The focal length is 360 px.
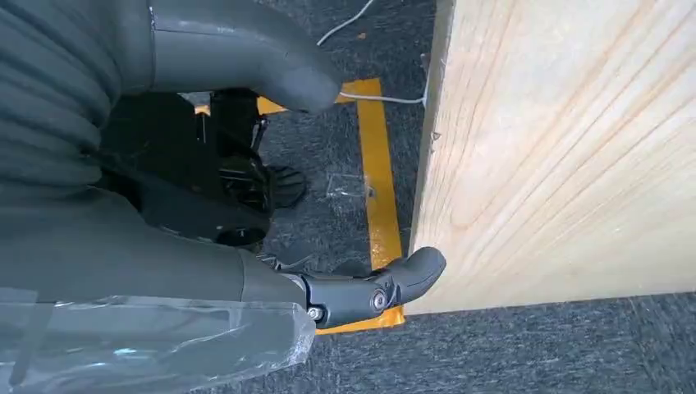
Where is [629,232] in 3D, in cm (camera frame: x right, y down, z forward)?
(20.6, 2.4, 25.8)

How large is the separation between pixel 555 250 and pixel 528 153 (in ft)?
0.624

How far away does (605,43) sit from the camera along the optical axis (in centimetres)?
9.4

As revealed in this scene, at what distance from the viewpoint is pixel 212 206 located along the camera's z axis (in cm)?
28.7

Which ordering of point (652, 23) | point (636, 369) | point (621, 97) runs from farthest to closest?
point (636, 369), point (621, 97), point (652, 23)

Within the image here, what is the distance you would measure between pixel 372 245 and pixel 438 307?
187 mm

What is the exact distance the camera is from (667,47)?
9.6 centimetres

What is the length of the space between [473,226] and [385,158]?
600 mm

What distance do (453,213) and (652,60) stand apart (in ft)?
0.378

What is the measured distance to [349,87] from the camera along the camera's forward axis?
0.911m

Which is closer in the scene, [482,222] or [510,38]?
[510,38]

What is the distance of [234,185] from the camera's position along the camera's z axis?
319 mm

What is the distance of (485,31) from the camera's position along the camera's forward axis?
0.088 meters

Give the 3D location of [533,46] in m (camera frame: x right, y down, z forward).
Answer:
(0.049, -0.041, 0.093)

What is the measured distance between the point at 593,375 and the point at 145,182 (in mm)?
724

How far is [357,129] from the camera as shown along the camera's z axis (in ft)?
2.806

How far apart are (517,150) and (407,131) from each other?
71.5cm

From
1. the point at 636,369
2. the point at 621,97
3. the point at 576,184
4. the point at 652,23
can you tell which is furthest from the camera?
the point at 636,369

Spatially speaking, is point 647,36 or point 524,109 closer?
point 647,36

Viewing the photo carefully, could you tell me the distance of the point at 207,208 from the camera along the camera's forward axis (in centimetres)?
28.6

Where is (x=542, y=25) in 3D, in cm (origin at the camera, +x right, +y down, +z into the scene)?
(4.8, -4.3, 8.7)

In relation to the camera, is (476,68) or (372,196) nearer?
(476,68)

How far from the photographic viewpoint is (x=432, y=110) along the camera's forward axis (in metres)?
0.122
